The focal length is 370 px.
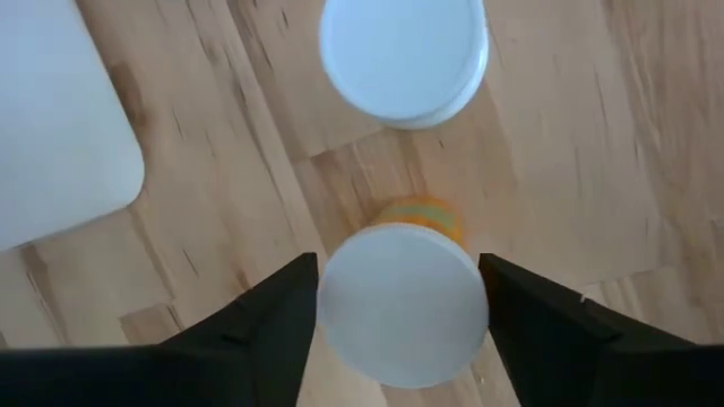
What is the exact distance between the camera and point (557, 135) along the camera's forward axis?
14.3 centimetres

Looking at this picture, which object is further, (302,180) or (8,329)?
(8,329)

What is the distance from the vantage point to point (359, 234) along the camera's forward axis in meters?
0.096

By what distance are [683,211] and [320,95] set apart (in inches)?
5.99

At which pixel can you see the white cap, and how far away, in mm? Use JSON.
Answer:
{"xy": [403, 304], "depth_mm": 95}

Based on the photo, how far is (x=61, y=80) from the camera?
18.2cm

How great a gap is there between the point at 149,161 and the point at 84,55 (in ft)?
0.191

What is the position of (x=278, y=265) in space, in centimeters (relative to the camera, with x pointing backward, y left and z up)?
(-18.0, 4.4, -3.0)

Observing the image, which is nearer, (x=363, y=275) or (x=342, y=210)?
(x=363, y=275)

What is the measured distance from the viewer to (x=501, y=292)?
89 millimetres

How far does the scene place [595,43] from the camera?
0.135m

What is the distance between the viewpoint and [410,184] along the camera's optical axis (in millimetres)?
159

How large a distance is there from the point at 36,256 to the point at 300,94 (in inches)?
7.42

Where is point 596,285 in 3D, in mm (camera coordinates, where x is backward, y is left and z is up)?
(-151, -95, -34)

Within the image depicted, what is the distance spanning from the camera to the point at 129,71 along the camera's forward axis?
0.578ft

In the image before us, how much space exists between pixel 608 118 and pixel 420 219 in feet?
0.279

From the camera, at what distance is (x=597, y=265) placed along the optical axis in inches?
5.89

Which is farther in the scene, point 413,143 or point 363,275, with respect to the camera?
point 413,143
